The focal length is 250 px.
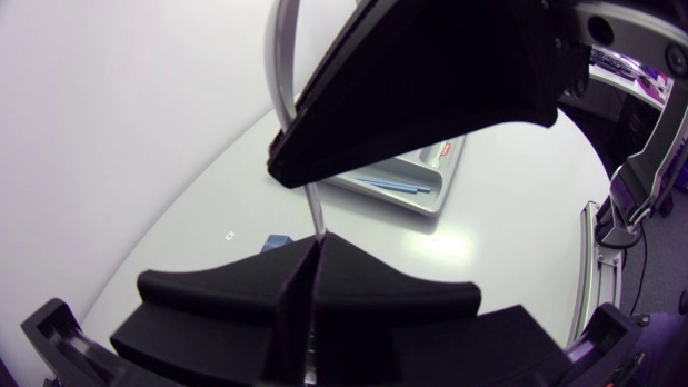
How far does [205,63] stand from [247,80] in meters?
0.157

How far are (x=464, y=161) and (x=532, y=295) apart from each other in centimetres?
28.8

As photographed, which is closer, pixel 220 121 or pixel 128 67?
pixel 128 67

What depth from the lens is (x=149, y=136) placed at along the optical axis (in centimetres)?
47.9

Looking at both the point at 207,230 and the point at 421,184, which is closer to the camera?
the point at 421,184

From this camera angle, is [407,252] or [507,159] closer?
[407,252]

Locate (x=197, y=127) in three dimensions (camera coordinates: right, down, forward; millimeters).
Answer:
(-403, -176, 590)

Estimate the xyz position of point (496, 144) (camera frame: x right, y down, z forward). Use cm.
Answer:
(33.1, -10.0, 46.7)

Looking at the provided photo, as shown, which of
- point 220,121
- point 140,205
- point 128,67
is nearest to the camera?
point 128,67

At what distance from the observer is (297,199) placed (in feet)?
1.602

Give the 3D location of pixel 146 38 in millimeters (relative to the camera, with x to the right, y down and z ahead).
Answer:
(-468, -358, 370)

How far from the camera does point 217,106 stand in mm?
622

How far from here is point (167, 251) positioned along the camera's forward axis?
1.516 feet

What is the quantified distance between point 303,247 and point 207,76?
0.680 metres

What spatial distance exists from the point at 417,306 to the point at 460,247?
35.9 centimetres

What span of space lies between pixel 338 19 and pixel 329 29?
0.087 m

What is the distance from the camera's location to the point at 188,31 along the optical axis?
45.7 centimetres

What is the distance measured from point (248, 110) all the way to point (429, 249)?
656mm

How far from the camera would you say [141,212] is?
507mm

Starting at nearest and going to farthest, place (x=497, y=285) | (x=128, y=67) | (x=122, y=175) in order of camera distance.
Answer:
(x=497, y=285), (x=128, y=67), (x=122, y=175)

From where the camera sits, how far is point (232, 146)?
681 mm

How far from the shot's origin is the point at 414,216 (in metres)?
0.407

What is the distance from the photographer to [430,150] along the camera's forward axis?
48.7 centimetres
